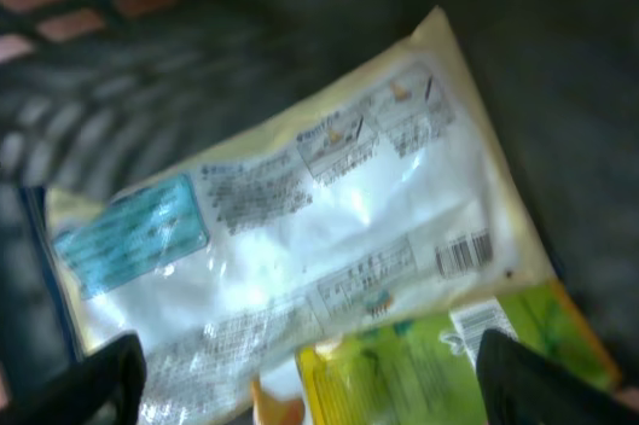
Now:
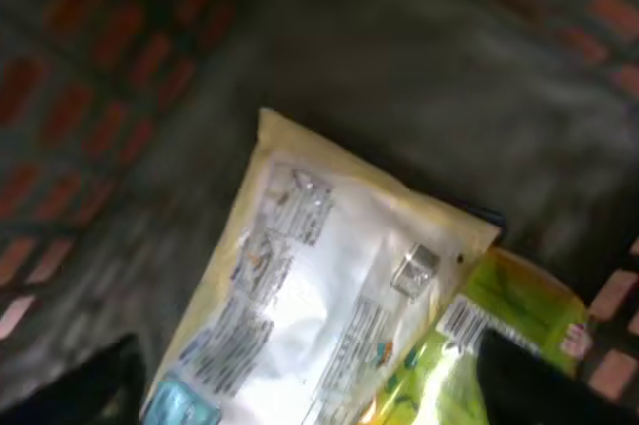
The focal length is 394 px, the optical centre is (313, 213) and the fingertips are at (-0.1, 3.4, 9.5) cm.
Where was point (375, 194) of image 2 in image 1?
[483, 156]
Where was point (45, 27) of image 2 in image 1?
out of view
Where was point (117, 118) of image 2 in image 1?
out of view
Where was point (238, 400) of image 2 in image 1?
[235, 240]
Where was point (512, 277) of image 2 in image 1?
[560, 315]
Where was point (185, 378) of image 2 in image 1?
[196, 189]
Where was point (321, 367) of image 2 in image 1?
[329, 269]
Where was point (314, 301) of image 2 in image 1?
[364, 208]
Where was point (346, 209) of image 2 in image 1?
[452, 147]
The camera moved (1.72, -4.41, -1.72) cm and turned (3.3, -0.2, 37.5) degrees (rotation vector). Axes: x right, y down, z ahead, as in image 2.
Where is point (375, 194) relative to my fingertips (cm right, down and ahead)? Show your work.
Match in image 1: (483, 156)
Lens distortion: small
With the camera's turn undone = (483, 156) rotated by (-3.3, 0.2, -37.5) degrees = (420, 87)
Parallax in y = 87 - 194 = -107 px
Pixels from centre = 87 - 213 = -126 px
Depth = (focal length × move down - pixels from centre × move ahead) / parallax = (394 × (-4.41) - (-126) × (-1.72)) / (-107) = (-1737.54 - 216.72) / (-107) = -1954.26 / (-107) = 18.3 cm
Right of the camera = (x - centre x) × depth / focal length = (375 - 313) × 18.3 / 394 = 2.9 cm
Down from the camera = (y - centre y) × depth / focal length = (194 - 213) × 18.3 / 394 = -0.9 cm
Offset = (right, down, depth) - fingertips = (2.9, -0.9, 18.3) - (-0.1, 3.4, 9.5) = (3.0, -4.3, 8.8) cm
Between the fingers? no
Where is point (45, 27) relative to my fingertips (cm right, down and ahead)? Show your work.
Match in image 1: out of view, so can't triangulate
Depth ≈ 12.6 cm
Right of the camera ≈ -8.7 cm
Down from the camera ≈ -6.1 cm
Offset = (right, down, depth) - fingertips = (-8.7, -6.1, 12.6) - (-0.1, 3.4, 9.5) = (-8.6, -9.5, 3.1) cm
Between the fingers? no
